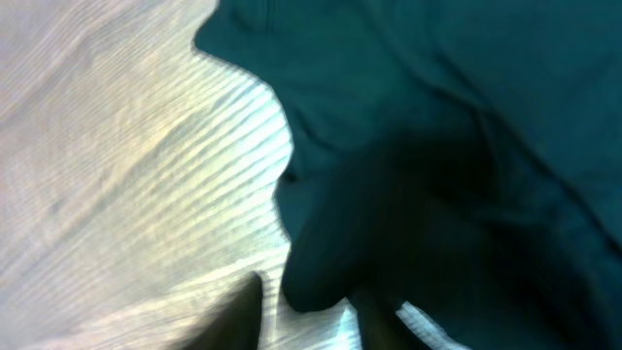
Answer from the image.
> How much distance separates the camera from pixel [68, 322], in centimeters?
32.5 cm.
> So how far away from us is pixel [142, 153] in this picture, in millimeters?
261 mm.
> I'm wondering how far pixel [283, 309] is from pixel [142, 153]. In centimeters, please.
17.3 cm.
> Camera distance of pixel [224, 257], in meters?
0.258 m.
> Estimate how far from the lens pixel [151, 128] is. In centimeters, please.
25.5 cm.
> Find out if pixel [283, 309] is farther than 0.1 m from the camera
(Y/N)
Y.
